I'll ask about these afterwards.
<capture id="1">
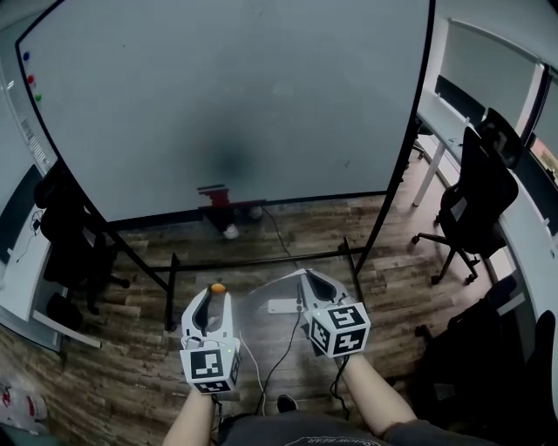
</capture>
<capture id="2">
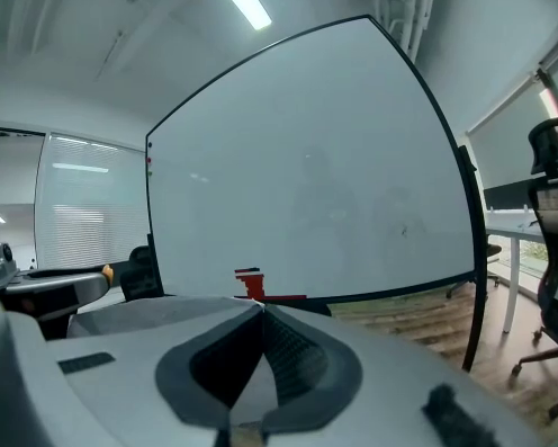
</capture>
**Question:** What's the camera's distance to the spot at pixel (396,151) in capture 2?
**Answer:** ~36.8 cm.

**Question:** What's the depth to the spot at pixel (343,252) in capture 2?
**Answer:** ~42.2 cm.

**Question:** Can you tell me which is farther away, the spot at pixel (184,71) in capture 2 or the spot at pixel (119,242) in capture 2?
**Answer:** The spot at pixel (184,71) in capture 2.

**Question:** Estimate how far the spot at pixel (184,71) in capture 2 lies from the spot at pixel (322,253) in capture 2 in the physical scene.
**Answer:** ~314.3 cm.

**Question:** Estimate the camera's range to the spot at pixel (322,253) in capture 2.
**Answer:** ~44.1 cm.

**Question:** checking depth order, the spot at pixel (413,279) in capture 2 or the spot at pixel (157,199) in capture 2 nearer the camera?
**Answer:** The spot at pixel (413,279) in capture 2.

